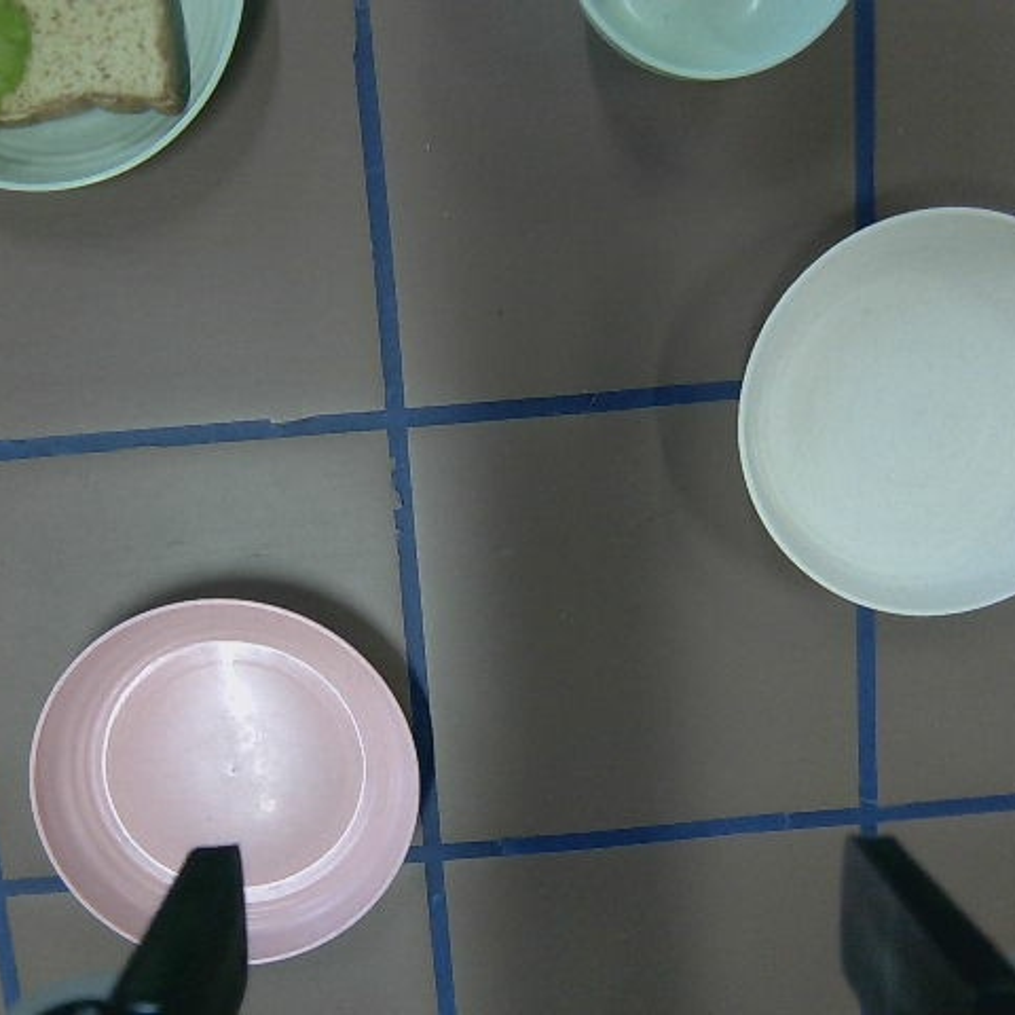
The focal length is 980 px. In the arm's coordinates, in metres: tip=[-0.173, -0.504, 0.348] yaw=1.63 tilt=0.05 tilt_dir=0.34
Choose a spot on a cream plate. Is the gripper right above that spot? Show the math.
Cream plate: at (935, 423)
Going straight down, the gripper lands at: (474, 514)
Gap right in the image ~ 0.238 m
Gap up in the image ~ 0.046 m
Image right, in the arm's axes = (cos(yaw), sin(yaw)) = (cos(1.63), sin(1.63)) = (-0.059, 0.998)
Image up, in the arm's axes = (-sin(yaw), cos(yaw)) = (-0.998, -0.059)
Move = gap right * image right + gap up * image up = 0.238 * (-0.059, 0.998) + 0.046 * (-0.998, -0.059) = (-0.060, 0.235) m
Target = tip + move = (-0.173, -0.504) + (-0.060, 0.235) = (-0.233, -0.269) m
Distance to move = sqrt((-0.060)**2 + 0.235**2) = 0.243 m
Lined up (within 0.02 m)? 0.243 >= 0.02, so no
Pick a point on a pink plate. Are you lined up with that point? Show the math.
Pink plate: at (216, 720)
Going straight down, the gripper lands at: (474, 514)
Gap right in the image ~ -0.140 m
Gap up in the image ~ -0.111 m
Image right, in the arm's axes = (cos(yaw), sin(yaw)) = (cos(1.63), sin(1.63)) = (-0.059, 0.998)
Image up, in the arm's axes = (-sin(yaw), cos(yaw)) = (-0.998, -0.059)
Move = gap right * image right + gap up * image up = -0.140 * (-0.059, 0.998) + (-0.111) * (-0.998, -0.059) = (0.119, -0.133) m
Target = tip + move = (-0.173, -0.504) + (0.119, -0.133) = (-0.054, -0.637) m
Distance to move = sqrt(0.119**2 + (-0.133)**2) = 0.178 m
Lined up (within 0.02 m)? 0.178 >= 0.02, so no
